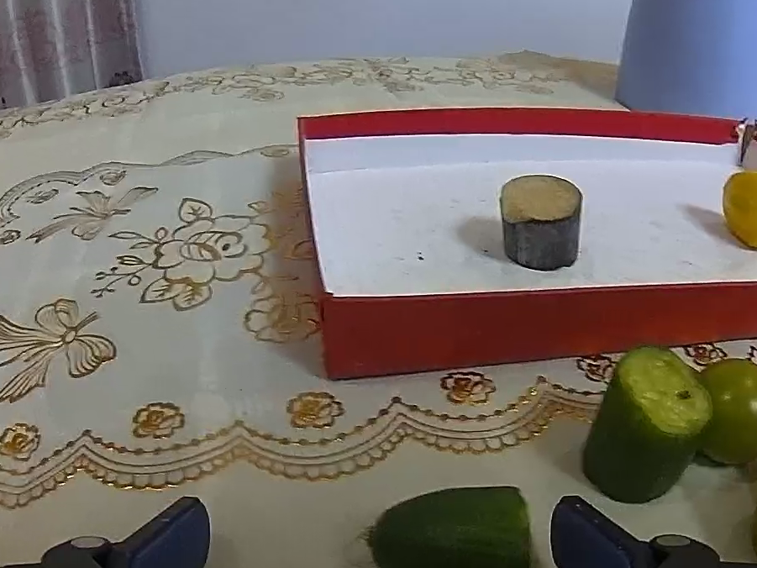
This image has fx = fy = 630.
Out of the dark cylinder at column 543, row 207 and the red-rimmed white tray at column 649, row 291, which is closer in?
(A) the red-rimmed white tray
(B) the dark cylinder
(A) the red-rimmed white tray
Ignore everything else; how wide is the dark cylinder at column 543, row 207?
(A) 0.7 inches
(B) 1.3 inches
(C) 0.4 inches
(B) 1.3 inches
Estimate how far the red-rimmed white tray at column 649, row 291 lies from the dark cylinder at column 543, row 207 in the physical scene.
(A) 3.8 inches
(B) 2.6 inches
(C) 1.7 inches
(B) 2.6 inches
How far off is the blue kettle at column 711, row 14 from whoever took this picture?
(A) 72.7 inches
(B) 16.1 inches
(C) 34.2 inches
(B) 16.1 inches
